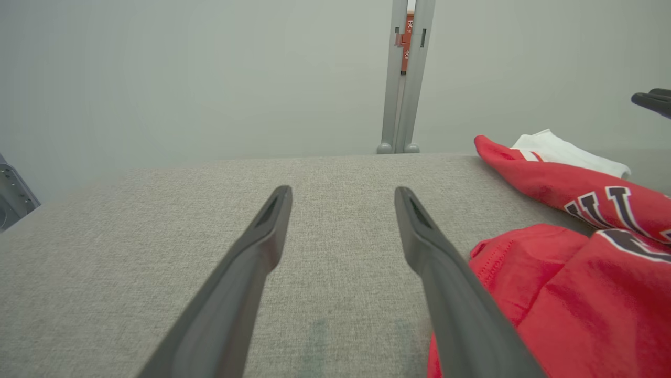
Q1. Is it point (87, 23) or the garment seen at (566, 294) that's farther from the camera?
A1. point (87, 23)

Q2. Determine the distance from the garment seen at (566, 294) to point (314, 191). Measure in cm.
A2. 20 cm

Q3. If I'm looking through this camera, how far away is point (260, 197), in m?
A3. 0.26 m

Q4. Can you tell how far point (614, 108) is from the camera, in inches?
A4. 25 in

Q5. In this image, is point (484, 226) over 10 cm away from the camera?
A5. yes

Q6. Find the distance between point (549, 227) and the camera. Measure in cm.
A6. 18 cm

